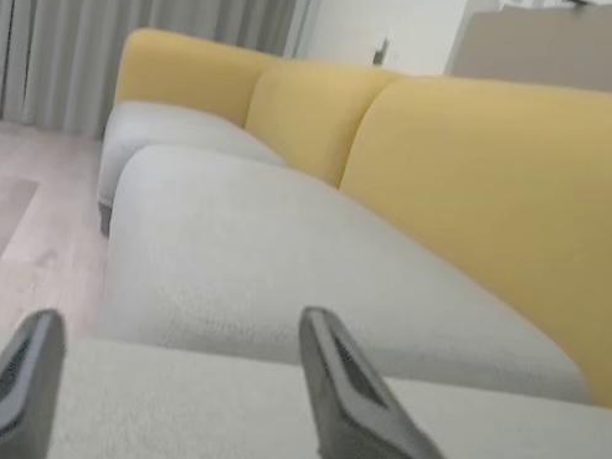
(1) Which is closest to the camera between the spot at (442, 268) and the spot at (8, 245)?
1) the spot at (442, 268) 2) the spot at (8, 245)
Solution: 1) the spot at (442, 268)
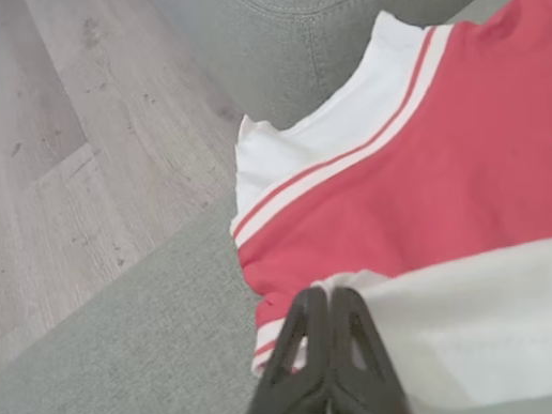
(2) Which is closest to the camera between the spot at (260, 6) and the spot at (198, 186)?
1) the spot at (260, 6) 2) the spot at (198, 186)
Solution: 1) the spot at (260, 6)
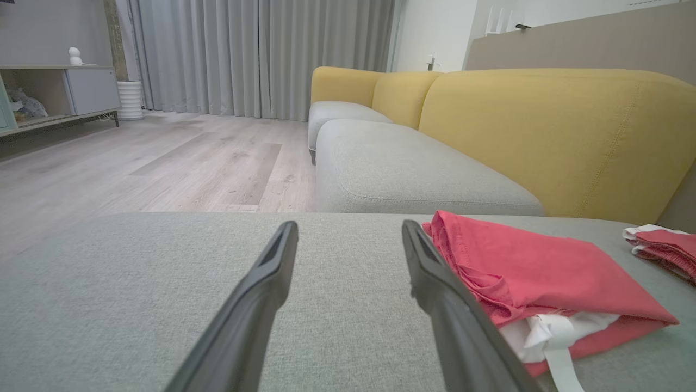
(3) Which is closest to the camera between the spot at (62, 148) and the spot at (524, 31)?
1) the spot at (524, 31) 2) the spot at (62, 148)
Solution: 1) the spot at (524, 31)
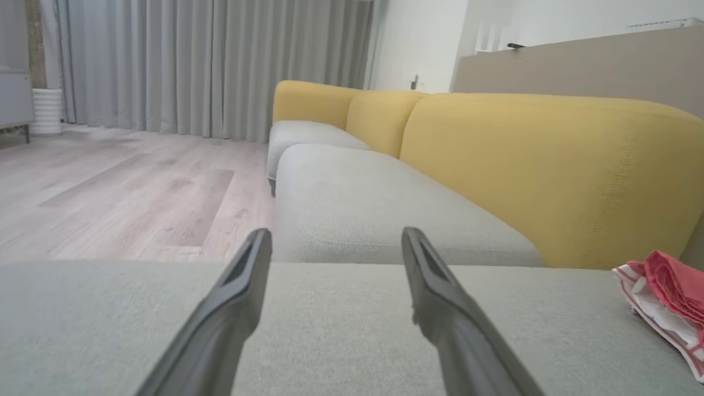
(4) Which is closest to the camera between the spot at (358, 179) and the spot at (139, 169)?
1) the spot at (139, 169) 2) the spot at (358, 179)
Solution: 2) the spot at (358, 179)
